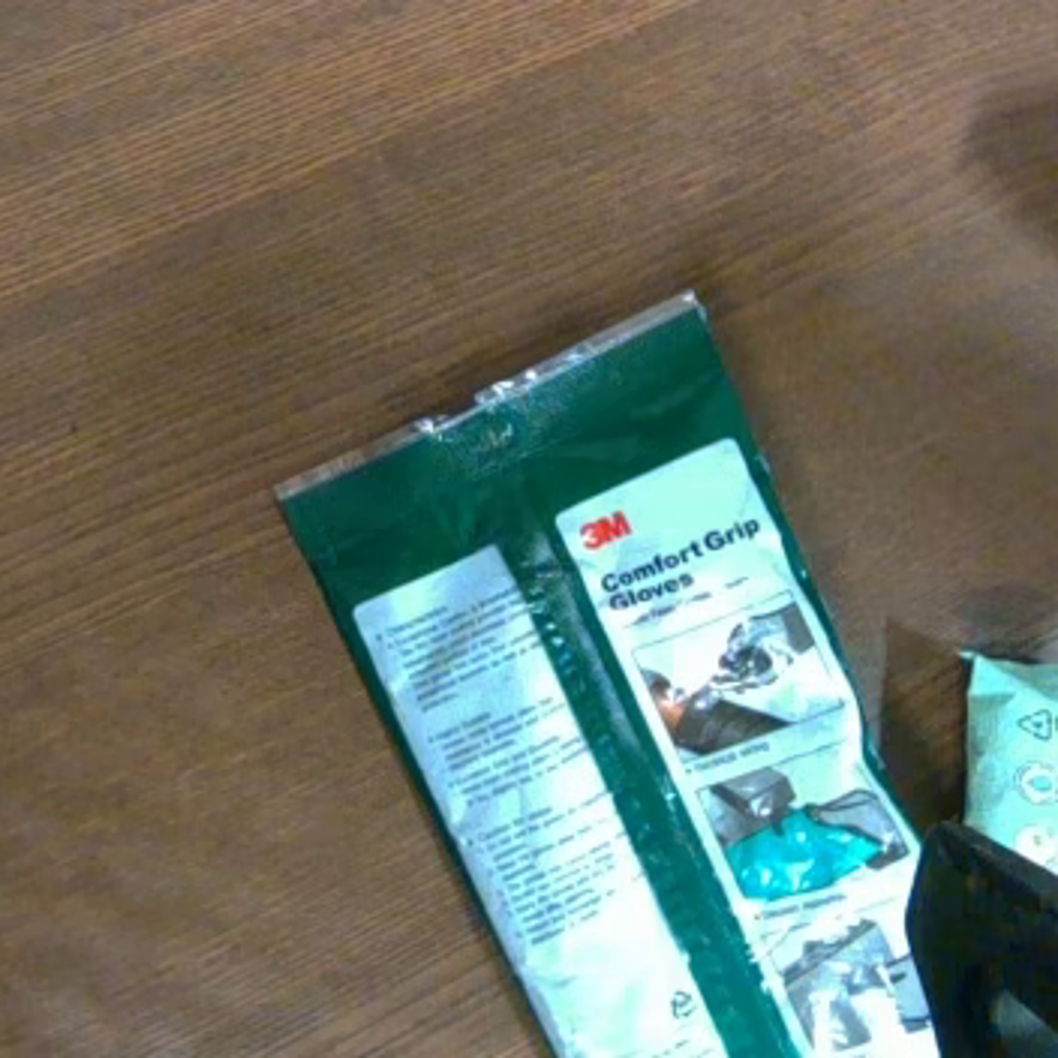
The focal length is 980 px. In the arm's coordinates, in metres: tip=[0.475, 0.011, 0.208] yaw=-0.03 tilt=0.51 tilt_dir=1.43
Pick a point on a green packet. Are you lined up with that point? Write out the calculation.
Green packet: at (548, 551)
Spot straight below the gripper: (391, 686)
Offset right in the picture ≈ 0.048 m
Offset up in the picture ≈ 0.042 m
Picture right, in the arm's axes = (cos(yaw), sin(yaw)) = (cos(-0.03), sin(-0.03)) = (1.000, -0.030)
Picture up, in the arm's axes = (-sin(yaw), cos(yaw)) = (0.030, 1.000)
Move = offset right × picture right + offset up × picture up = 0.048 × (1.000, -0.030) + 0.042 × (0.030, 1.000) = (0.049, 0.041) m
Target = tip + move = (0.475, 0.011) + (0.049, 0.041) = (0.524, 0.052) m
Distance to move = √(0.049² + 0.041²) = 0.064 m
Lined up (within 0.02 m)? 0.064 ≥ 0.02, so no
